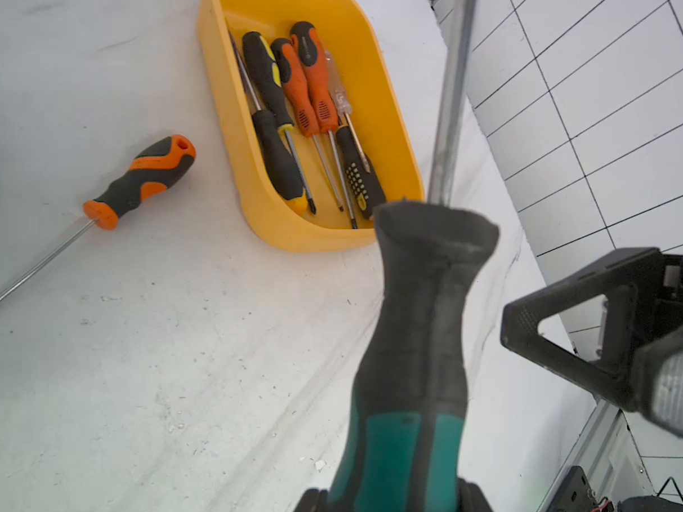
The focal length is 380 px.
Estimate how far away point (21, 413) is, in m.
0.193
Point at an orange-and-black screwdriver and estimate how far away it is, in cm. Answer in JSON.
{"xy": [291, 71], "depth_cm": 33.9}
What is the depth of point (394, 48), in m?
0.511
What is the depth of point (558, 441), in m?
0.504
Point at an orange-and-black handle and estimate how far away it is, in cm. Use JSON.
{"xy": [159, 165], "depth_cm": 24.8}
